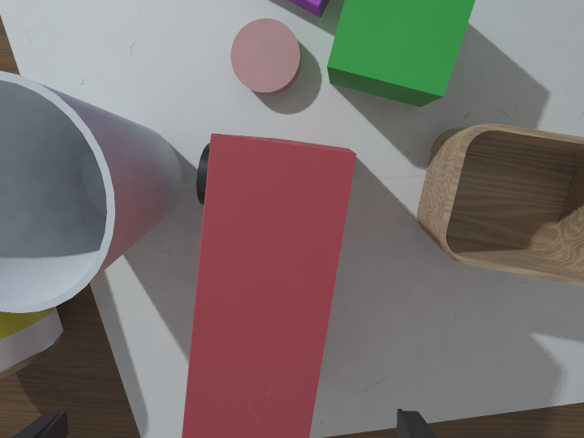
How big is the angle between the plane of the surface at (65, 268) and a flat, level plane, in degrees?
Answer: 82 deg
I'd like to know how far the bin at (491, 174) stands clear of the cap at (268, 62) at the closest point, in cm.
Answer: 7.9 cm
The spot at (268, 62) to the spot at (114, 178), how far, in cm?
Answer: 10.3 cm
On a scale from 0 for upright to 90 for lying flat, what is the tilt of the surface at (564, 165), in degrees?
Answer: 90 deg
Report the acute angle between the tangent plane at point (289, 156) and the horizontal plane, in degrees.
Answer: 0 deg
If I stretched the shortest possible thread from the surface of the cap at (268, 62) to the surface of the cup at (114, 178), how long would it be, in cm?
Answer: 5.2 cm
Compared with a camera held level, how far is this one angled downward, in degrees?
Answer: 78 deg
